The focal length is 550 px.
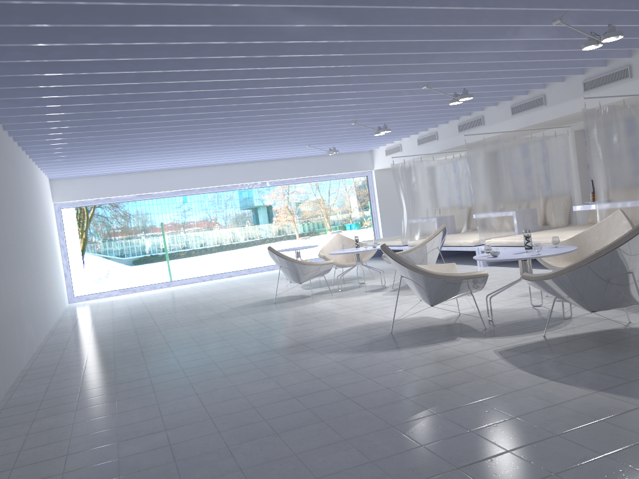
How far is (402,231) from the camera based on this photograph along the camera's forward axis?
10.3m

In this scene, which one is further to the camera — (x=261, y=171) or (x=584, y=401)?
(x=261, y=171)

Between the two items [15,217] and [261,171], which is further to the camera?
[261,171]

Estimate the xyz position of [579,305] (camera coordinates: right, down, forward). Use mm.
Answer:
(1692, 433, 3603)

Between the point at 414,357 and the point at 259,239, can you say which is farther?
the point at 259,239

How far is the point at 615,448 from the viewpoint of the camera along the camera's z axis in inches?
85.3

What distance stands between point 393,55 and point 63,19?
312 centimetres

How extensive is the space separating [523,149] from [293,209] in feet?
22.9

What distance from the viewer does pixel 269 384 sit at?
143 inches

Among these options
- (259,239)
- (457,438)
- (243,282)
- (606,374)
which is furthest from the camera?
(259,239)

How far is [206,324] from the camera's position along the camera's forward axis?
634cm

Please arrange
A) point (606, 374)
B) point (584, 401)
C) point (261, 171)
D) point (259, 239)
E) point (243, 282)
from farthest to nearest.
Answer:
1. point (259, 239)
2. point (261, 171)
3. point (243, 282)
4. point (606, 374)
5. point (584, 401)

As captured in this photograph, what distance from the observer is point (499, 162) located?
839cm

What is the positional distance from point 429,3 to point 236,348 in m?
3.18

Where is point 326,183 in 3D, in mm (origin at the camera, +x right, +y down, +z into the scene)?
(174, -1482, 14682)

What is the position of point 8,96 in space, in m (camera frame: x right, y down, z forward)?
(-2.76, -1.26, 4.90)

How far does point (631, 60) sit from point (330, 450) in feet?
20.8

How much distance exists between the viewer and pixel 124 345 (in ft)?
18.7

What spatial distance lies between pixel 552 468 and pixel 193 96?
16.2 feet

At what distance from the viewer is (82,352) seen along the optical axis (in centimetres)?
566

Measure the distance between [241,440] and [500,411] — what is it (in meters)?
1.28

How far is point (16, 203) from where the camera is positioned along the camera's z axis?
6273 mm

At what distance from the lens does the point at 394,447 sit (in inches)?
95.9
